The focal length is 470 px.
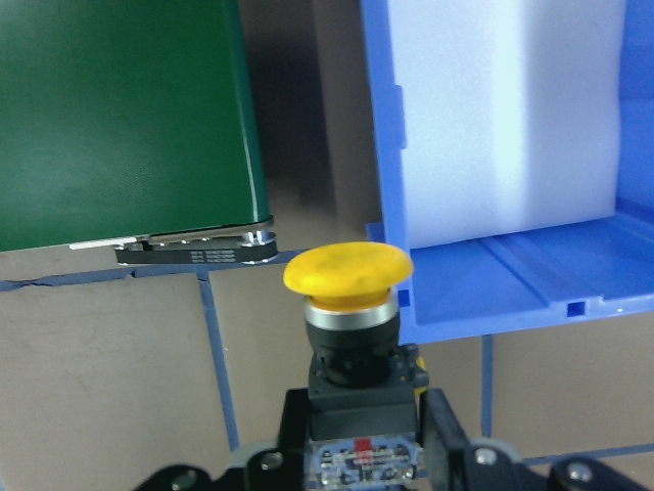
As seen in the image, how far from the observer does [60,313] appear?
0.40m

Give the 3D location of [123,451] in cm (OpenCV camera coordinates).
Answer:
(-20.0, 19.9, 44.8)

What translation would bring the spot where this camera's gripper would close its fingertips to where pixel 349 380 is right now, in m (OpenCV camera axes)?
(-0.006, -0.018, -0.014)

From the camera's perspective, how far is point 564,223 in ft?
1.23

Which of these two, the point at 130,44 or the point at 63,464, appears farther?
the point at 63,464

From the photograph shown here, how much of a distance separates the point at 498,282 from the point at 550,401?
197 mm

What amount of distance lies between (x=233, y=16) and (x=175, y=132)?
7.6cm

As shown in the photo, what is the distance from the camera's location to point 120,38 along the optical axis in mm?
273

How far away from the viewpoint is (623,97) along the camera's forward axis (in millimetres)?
340

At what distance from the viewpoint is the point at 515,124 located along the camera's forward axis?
349 mm

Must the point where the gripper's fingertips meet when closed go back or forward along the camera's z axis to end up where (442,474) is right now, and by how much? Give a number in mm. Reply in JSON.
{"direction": "back", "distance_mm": 35}

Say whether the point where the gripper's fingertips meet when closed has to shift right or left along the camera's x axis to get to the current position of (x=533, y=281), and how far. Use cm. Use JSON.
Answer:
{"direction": "right", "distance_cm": 12.0}

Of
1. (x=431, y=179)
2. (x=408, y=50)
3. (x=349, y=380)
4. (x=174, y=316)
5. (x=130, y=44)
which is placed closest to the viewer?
(x=349, y=380)

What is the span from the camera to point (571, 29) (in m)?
0.33

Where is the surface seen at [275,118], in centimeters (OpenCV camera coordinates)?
(-4.3, -9.3, 35.2)

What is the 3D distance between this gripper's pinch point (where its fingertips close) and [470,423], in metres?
0.33

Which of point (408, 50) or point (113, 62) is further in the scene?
point (408, 50)

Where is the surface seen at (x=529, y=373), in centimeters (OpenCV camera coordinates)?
(17.9, 12.0, 43.0)

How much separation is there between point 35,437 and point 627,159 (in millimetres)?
564

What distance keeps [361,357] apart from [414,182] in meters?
0.24

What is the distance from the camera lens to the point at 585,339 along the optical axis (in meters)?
0.42

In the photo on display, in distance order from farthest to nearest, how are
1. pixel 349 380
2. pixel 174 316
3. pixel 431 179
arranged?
pixel 174 316 → pixel 431 179 → pixel 349 380

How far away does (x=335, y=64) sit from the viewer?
1.121 feet

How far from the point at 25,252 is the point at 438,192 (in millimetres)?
337

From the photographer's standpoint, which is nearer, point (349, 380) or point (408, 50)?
point (349, 380)

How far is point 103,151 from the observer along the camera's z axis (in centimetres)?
29.2

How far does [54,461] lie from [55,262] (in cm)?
20.8
